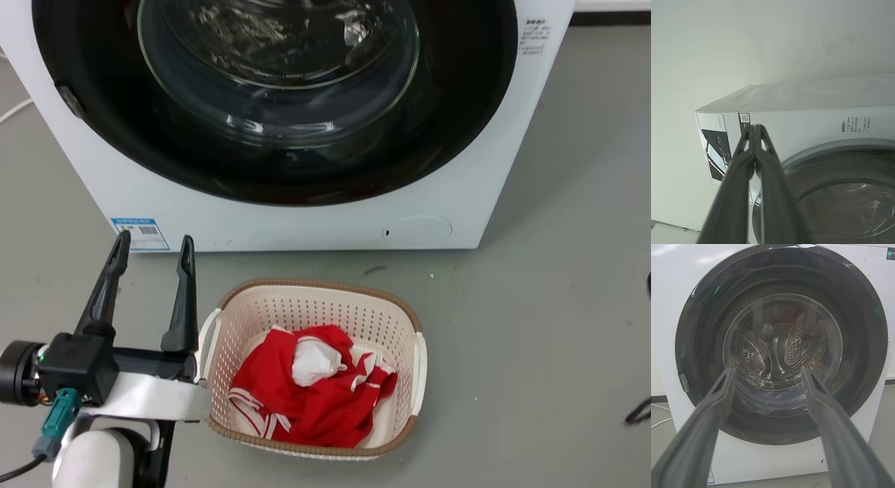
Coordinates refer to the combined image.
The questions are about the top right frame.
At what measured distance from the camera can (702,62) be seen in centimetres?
99.2

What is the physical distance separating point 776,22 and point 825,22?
0.777 feet

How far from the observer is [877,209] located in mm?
460

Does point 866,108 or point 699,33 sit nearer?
point 866,108

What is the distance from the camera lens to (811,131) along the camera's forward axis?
14.14 inches

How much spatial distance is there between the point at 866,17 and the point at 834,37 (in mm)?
145

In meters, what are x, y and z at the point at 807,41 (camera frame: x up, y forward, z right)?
(0.399, 0.846, 0.167)

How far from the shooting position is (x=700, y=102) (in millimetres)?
1081

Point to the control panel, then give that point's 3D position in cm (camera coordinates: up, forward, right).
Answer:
(718,148), at (-7.1, 43.0, -14.6)

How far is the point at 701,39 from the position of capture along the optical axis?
94.8cm

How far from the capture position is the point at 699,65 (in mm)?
1002

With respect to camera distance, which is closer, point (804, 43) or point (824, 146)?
point (824, 146)

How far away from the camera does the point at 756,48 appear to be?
2.974 feet

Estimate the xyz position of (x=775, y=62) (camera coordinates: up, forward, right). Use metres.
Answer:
(0.324, 0.909, 0.009)

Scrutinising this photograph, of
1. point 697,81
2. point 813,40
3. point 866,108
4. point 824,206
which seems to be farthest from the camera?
point 697,81

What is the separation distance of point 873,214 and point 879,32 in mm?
748

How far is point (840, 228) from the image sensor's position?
0.497 m

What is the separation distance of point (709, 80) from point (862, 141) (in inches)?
37.11
